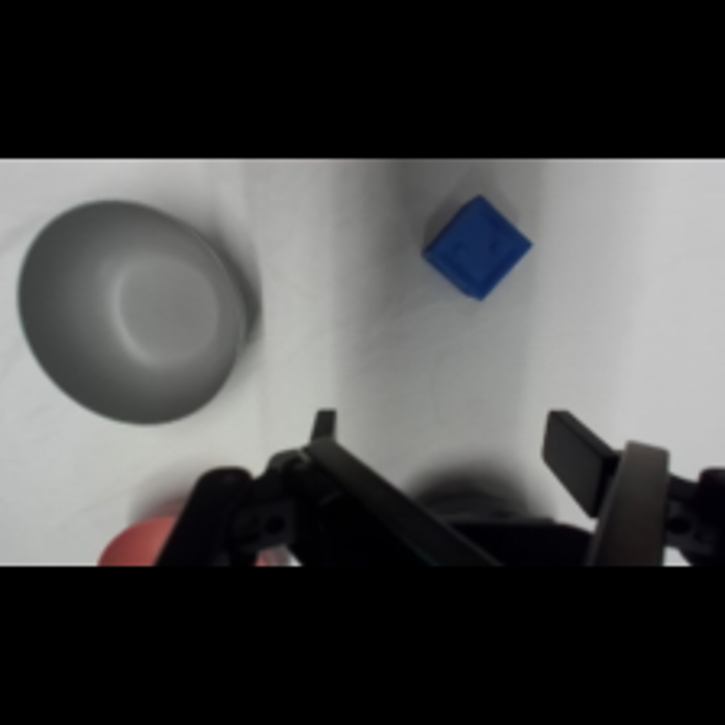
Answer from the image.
- Could you tell me the width of the blue cube seen at 477,247? Use a full sentence.
- To fit around the blue cube seen at 477,247, the fingers should spread 5.9 cm.
- How far is the pink bowl seen at 147,542 away from the grey bowl seen at 134,312? Use a full sentence.
- The distance of the pink bowl seen at 147,542 from the grey bowl seen at 134,312 is about 23.3 cm.
- Is the blue cube seen at 477,247 nearer to the camera than the pink bowl seen at 147,542, or the other way round? Use a full sentence.
- Looking at the pink bowl seen at 147,542 and the blue cube seen at 477,247, the camera sits closer to the blue cube.
- Report the depth value at the grey bowl seen at 134,312. Use a full sentence.
- The camera is separated from the grey bowl seen at 134,312 by 35.7 cm.
